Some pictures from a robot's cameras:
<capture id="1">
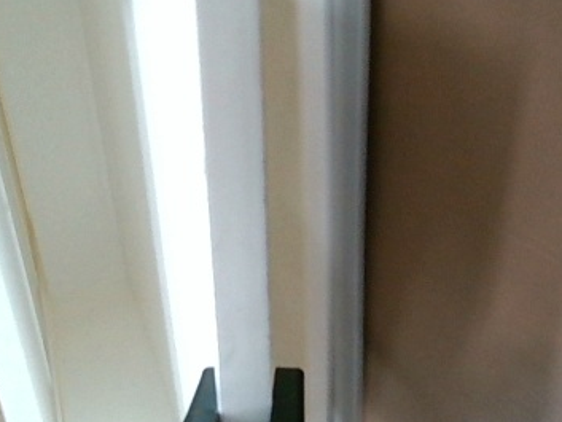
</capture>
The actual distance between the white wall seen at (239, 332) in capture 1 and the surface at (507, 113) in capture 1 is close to 11.0 centimetres.
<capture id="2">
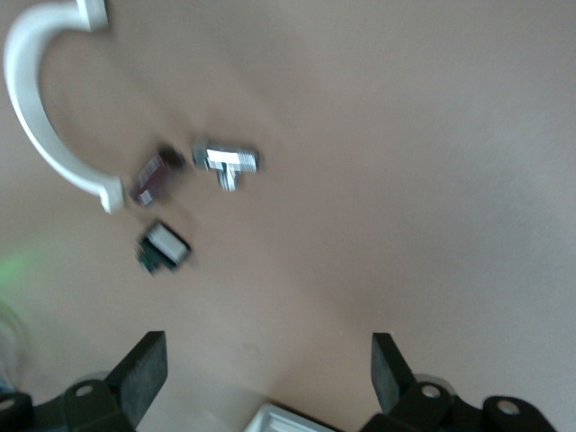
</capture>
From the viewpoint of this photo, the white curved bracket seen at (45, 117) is 34.5 centimetres away.
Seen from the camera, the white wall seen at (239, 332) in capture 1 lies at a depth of 13.3 centimetres.
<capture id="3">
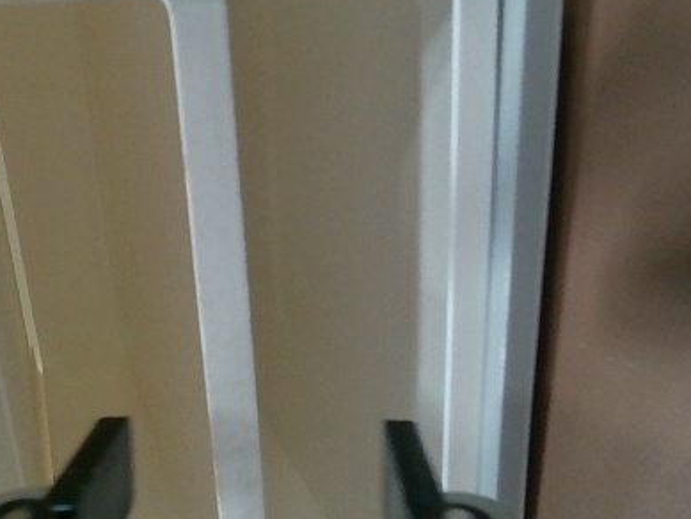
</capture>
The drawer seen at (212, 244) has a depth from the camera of 14.5 centimetres.
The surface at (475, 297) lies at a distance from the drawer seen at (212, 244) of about 7.7 centimetres.
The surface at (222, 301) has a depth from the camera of 15.1 centimetres.
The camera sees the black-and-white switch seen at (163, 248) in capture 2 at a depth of 36.7 centimetres.
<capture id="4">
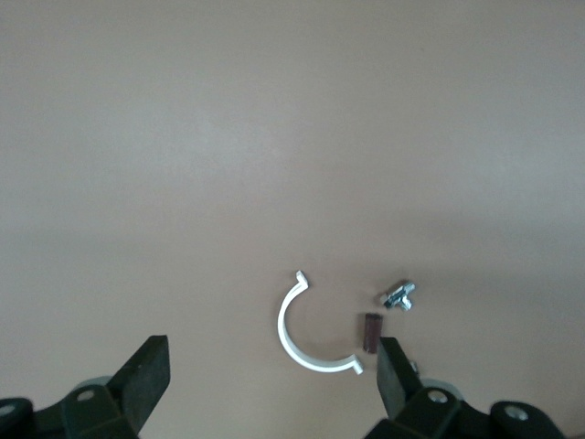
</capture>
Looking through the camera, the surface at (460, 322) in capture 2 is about 37.4 centimetres away.
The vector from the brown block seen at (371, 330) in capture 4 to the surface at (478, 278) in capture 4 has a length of 19.6 centimetres.
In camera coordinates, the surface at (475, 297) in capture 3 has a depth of 18.7 centimetres.
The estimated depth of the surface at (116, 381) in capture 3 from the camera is 51.8 centimetres.
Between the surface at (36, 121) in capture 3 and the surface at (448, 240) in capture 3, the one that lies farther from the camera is the surface at (36, 121) in capture 3.
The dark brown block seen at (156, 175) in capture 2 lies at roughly 32.4 centimetres from the camera.
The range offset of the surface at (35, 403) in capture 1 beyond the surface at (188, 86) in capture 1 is 12.1 centimetres.
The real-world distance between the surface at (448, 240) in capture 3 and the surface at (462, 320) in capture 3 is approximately 2.3 centimetres.
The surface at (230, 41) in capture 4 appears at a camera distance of 56.7 centimetres.
